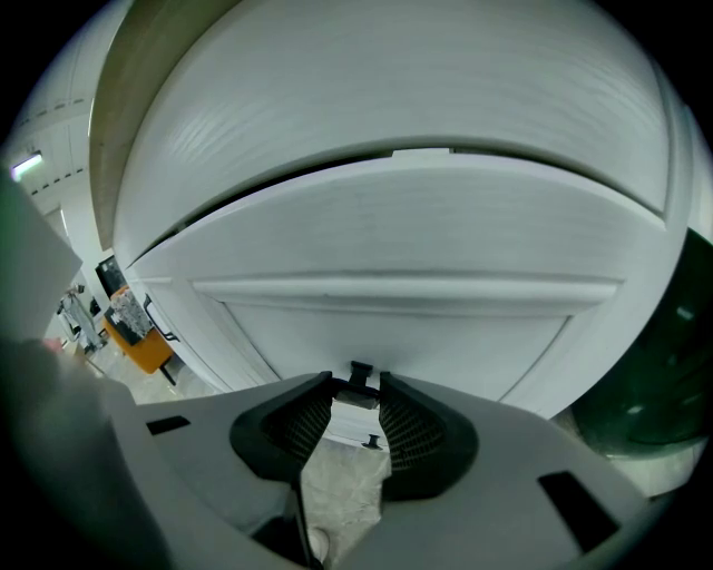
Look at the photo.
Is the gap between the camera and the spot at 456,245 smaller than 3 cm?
no
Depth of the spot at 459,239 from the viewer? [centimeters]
4.8 cm
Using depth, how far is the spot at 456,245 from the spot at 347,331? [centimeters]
7.3 cm
